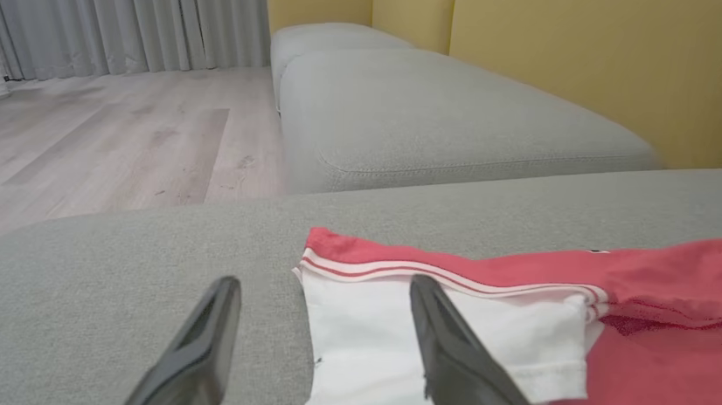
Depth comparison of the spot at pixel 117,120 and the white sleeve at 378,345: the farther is the spot at pixel 117,120.
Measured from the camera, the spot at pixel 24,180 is 55.0in away.
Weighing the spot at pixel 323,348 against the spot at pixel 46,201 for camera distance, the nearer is the spot at pixel 323,348.
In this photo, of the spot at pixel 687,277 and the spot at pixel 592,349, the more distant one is the spot at pixel 687,277.
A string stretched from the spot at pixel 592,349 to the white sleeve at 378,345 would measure 4.0in.
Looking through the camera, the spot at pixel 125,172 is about 57.6in away.
